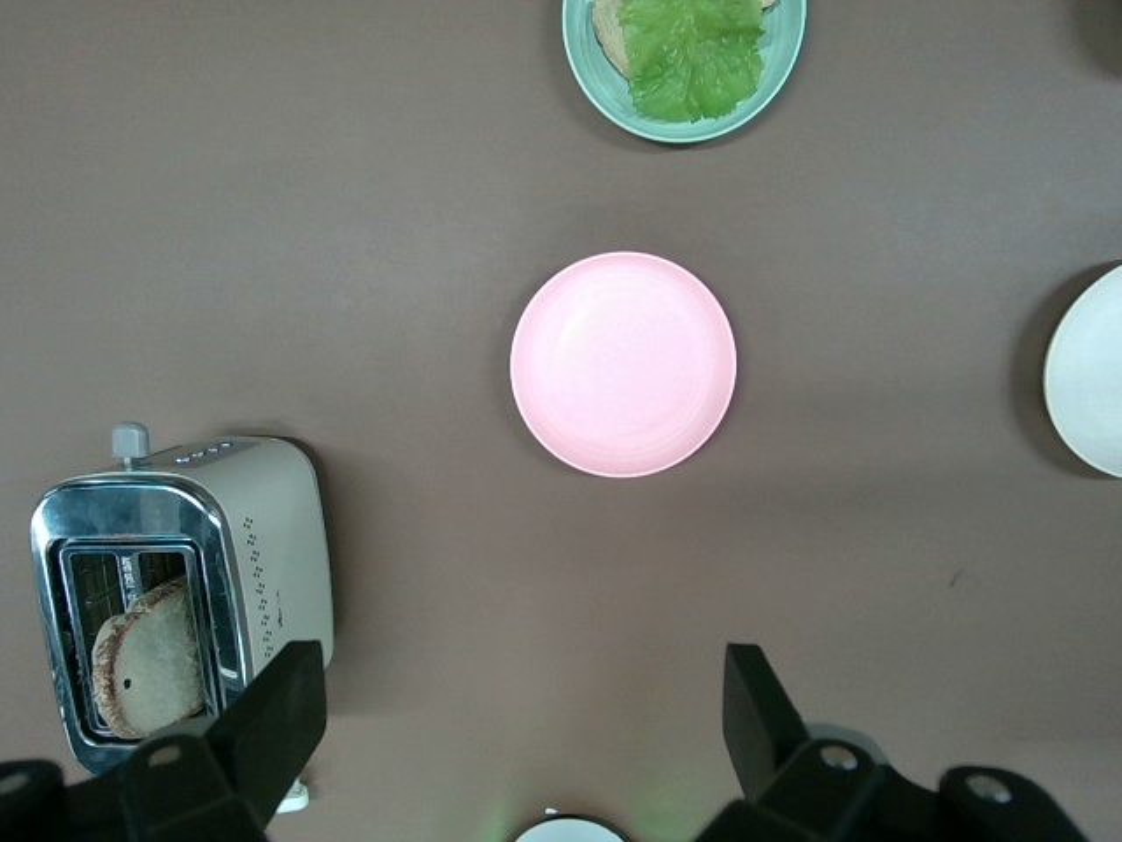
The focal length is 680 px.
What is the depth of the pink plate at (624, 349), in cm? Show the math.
True span ≈ 20.0 cm
Edge pixels: (511, 364), (735, 364)
Apparent span = 735 - 511 = 224 px
Distance = focal length × true span / apparent span = 680 × 20.0 / 224 = 60.7 cm
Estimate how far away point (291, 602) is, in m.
0.580
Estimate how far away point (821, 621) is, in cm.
65.1
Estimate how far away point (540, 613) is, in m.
0.663
